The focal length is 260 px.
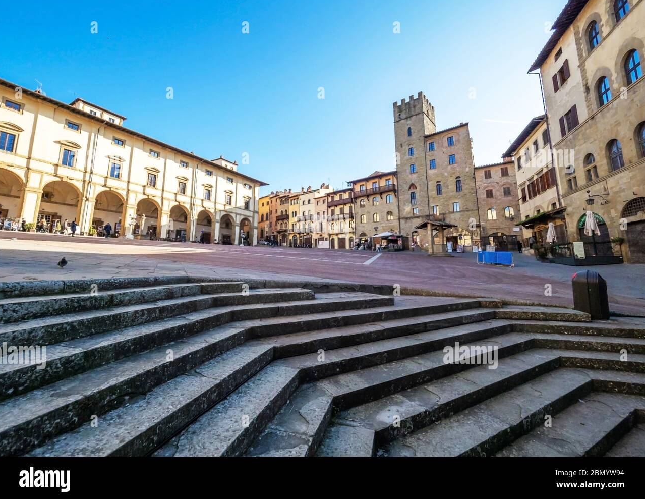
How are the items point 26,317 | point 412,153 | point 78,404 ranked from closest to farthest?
1. point 78,404
2. point 26,317
3. point 412,153

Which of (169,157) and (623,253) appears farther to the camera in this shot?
(169,157)

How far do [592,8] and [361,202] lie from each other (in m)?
30.1

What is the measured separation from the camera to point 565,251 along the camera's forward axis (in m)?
15.7

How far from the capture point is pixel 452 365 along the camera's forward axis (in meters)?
2.99

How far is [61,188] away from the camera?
2584 cm

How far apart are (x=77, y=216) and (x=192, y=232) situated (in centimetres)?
1100

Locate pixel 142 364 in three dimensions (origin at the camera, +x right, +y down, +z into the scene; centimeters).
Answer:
(-129, 82, 186)

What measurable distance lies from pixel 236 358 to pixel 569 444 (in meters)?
2.98

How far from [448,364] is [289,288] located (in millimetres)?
2620

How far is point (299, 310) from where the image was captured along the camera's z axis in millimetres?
3669

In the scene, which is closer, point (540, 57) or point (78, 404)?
point (78, 404)

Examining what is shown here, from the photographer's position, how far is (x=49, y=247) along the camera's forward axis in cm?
775

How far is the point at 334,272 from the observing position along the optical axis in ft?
27.4

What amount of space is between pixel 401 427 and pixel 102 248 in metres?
11.7

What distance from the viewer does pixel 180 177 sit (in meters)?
31.7

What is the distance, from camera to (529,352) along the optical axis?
3633 mm

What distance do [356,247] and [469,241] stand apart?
16.2 m

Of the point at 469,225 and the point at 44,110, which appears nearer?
the point at 44,110

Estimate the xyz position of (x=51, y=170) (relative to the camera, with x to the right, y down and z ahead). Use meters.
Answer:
(-22.97, -6.71, 21.84)

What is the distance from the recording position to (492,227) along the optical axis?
1251 inches

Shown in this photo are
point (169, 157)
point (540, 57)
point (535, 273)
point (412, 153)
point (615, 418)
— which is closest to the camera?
point (615, 418)

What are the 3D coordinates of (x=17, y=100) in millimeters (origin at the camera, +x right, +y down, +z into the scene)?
(-24207, -11873, 20464)
